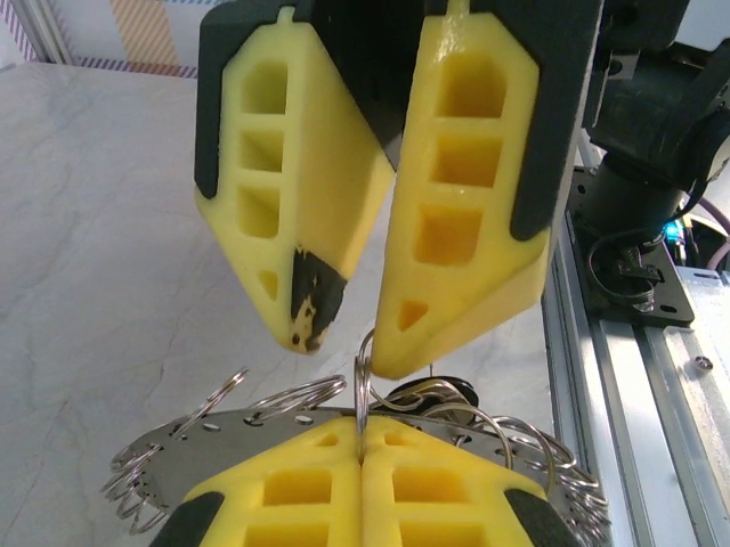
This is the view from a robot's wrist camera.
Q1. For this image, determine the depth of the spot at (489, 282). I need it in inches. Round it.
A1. 3 inches.

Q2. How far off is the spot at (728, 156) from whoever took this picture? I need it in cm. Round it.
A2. 28 centimetres.

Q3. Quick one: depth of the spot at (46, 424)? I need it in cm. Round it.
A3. 25 centimetres.

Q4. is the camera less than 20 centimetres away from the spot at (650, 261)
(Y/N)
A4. N.

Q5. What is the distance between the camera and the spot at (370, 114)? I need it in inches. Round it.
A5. 4 inches.

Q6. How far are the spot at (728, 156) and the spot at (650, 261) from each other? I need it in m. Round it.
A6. 0.09 metres.

